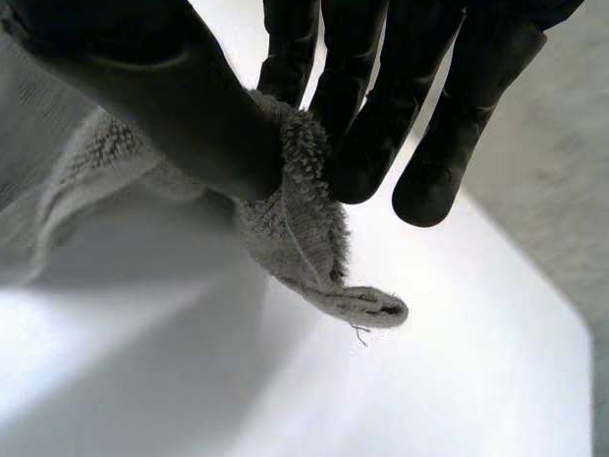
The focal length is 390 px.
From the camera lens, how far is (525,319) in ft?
1.81

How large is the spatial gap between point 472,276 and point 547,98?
0.28 m

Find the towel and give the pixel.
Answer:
(303, 205)

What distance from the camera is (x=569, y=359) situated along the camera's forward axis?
554 millimetres

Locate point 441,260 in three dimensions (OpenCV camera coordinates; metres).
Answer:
(0.184, 0.044, 0.522)

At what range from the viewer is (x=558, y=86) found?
1.785 feet

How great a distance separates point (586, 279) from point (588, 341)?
0.321ft

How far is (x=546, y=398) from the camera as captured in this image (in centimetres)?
48.4

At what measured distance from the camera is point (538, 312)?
0.58m

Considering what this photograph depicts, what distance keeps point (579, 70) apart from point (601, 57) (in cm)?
2.6

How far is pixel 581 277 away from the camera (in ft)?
2.02

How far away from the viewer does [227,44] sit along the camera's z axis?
52.5 centimetres

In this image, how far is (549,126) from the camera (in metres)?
0.57

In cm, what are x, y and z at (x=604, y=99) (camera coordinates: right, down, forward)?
(40.5, -17.3, 52.2)

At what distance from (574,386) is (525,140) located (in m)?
0.36
